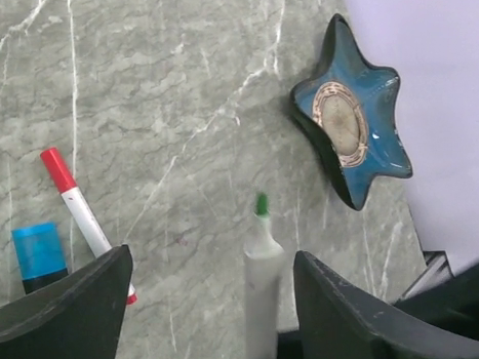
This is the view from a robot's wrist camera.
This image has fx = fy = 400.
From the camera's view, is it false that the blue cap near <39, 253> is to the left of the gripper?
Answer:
No
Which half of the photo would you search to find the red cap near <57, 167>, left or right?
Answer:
Left
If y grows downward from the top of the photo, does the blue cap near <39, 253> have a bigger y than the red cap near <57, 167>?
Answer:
Yes
